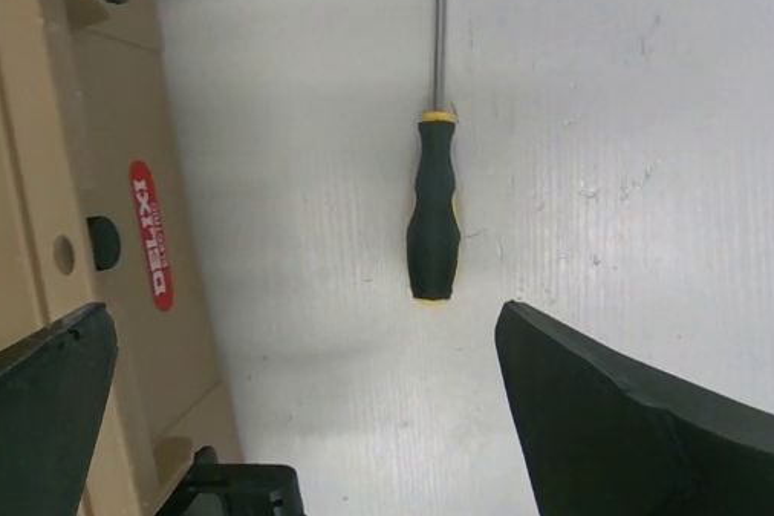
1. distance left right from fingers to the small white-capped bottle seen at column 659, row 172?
I don't see a small white-capped bottle.
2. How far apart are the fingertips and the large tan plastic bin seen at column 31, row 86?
14.2 cm
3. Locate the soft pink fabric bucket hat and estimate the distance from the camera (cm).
The camera can't see the soft pink fabric bucket hat from here.
